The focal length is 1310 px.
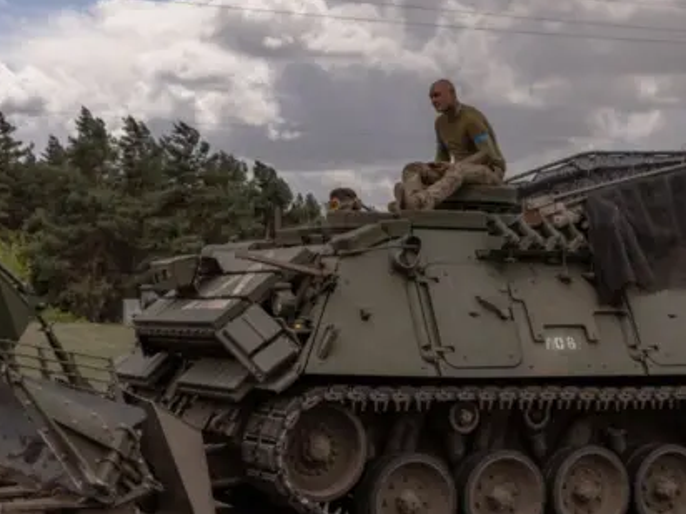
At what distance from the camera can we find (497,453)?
35.0 feet

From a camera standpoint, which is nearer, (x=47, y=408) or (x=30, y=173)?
(x=47, y=408)

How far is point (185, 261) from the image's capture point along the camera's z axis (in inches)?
451

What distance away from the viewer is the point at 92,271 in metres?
44.3

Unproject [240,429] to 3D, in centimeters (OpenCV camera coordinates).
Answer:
(-79, 134, 1014)

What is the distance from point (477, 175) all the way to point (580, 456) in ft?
8.61

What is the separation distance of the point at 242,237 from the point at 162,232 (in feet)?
8.73

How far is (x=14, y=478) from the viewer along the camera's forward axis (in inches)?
375

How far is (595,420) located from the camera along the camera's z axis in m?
11.4

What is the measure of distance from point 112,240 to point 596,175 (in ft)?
106

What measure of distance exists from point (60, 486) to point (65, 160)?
41.1 metres

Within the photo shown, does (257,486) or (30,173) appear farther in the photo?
(30,173)

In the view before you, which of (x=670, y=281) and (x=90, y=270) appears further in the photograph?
(x=90, y=270)

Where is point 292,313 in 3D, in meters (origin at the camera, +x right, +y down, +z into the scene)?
(-0.39, 0.43, 10.05)

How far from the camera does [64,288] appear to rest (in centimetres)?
4369

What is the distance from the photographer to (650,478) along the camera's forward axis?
11.4 metres

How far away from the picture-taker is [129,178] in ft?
153

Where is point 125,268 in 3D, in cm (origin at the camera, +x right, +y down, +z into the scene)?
(-751, 40, 4518)

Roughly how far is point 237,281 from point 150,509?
1961 mm

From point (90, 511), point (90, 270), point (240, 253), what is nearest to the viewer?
point (90, 511)

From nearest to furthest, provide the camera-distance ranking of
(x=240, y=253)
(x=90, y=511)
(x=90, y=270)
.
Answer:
1. (x=90, y=511)
2. (x=240, y=253)
3. (x=90, y=270)

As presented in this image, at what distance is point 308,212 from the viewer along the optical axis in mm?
37550

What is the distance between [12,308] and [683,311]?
5700 mm
